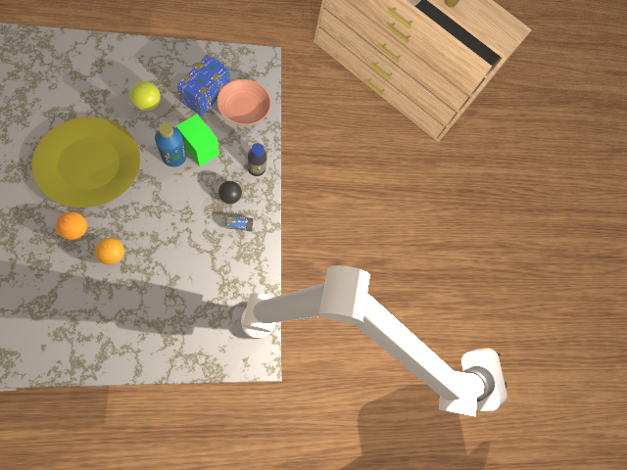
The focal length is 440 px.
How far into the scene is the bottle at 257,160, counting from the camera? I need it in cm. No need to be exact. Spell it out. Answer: one hundred six centimetres
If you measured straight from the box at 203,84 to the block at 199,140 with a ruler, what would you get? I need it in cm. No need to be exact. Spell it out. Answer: sixteen centimetres
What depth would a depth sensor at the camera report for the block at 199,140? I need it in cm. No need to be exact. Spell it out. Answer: one hundred five centimetres
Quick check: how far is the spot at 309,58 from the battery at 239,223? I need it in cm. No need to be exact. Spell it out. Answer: one hundred forty-nine centimetres
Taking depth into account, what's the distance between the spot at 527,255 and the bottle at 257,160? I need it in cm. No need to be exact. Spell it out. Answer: one hundred fifty-six centimetres
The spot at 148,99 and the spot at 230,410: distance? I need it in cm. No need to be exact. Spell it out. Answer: one hundred seventeen centimetres
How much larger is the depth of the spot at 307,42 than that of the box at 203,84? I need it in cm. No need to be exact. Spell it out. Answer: one hundred seventeen centimetres
